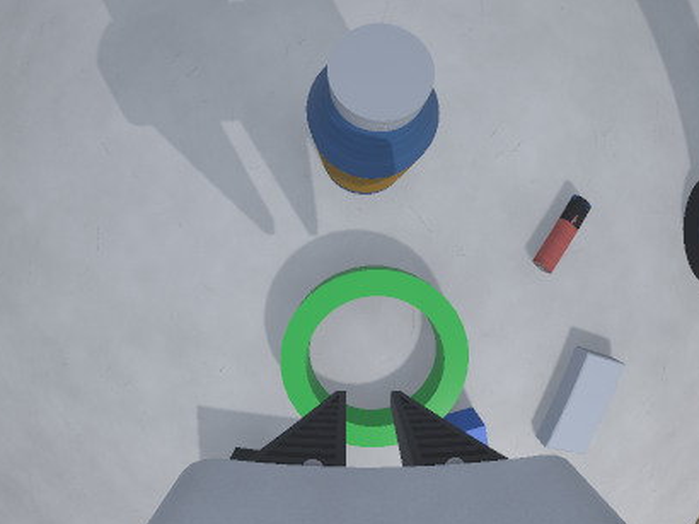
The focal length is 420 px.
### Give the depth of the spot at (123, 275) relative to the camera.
Estimated at 24.1 cm.

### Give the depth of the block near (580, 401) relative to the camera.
Estimated at 23.0 cm.

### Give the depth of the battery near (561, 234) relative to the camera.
Estimated at 22.6 cm.

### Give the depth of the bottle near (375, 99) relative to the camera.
Estimated at 10.7 cm.

